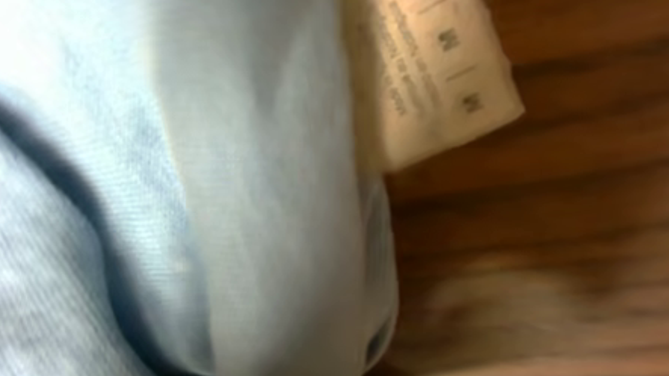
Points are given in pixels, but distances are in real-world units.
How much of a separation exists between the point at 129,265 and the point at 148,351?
0.016 meters

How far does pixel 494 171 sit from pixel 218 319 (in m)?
0.046

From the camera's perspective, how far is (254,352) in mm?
72

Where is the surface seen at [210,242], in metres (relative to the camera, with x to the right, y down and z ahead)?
(-0.019, 0.008, 0.074)

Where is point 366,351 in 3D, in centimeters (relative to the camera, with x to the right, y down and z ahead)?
(0.5, 2.7, 8.0)

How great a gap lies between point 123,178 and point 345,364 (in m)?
0.047

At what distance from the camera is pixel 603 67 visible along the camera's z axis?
0.063m

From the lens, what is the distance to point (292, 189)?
70mm

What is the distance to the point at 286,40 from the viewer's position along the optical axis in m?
0.065

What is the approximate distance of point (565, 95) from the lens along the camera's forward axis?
2.55 inches

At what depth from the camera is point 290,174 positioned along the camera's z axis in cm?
7.0

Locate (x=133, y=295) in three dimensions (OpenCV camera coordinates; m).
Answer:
(-0.036, 0.019, 0.084)

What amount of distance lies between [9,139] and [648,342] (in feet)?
0.362

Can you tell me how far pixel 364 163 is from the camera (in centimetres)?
7.4

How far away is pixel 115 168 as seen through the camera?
3.10 inches

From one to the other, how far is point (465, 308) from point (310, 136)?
1.55 inches

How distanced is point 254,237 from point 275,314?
1.2cm

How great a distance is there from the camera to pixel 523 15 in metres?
0.061
